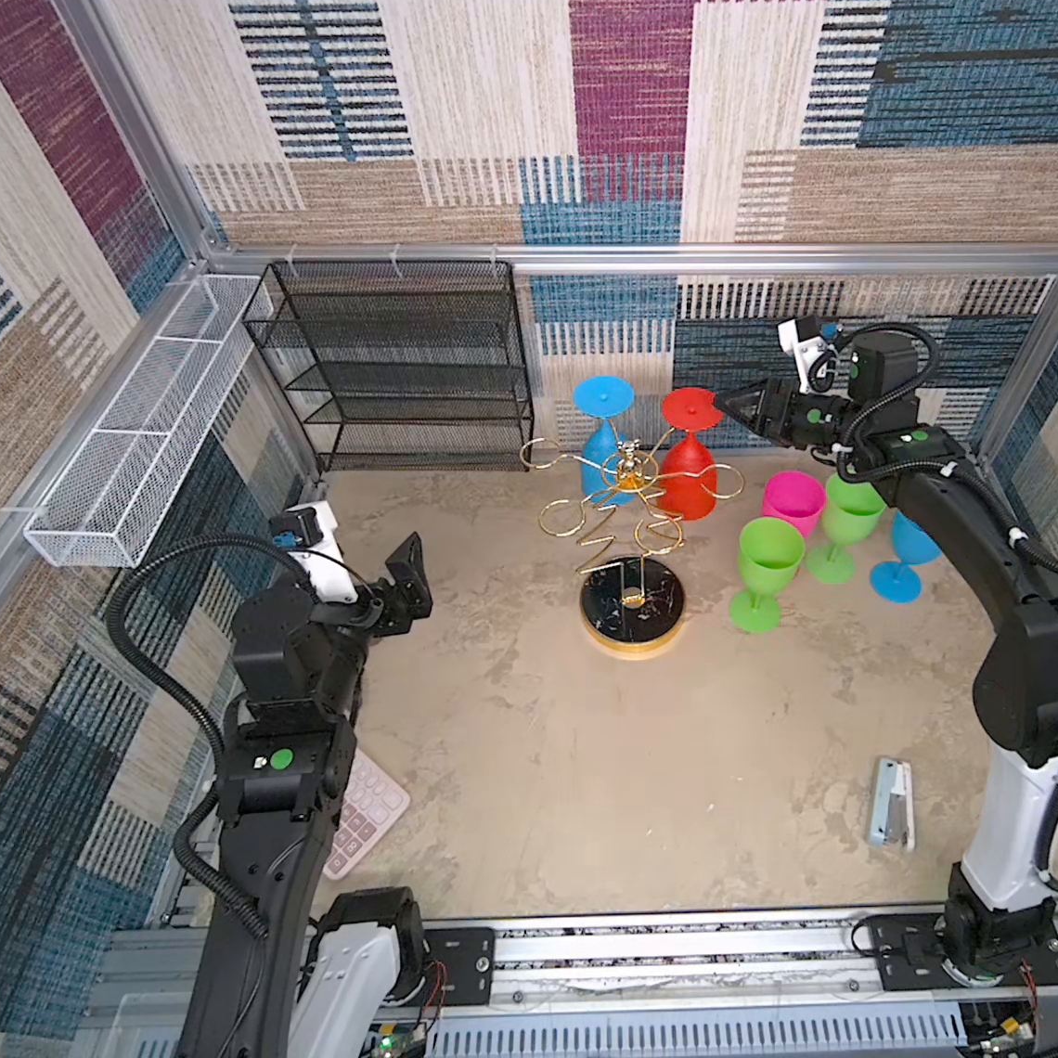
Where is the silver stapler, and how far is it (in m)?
(894, 784), 0.846 m
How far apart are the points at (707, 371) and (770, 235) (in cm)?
24.5
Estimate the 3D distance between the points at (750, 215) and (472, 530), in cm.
62.2
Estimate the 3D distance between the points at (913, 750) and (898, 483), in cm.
41.7
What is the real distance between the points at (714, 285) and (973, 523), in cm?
57.5
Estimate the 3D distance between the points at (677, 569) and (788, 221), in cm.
51.2
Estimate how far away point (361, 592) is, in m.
0.616
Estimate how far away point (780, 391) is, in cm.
76.5
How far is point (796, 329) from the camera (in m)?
0.797
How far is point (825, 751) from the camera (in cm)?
89.7
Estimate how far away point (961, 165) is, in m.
0.889
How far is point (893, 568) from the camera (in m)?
1.052
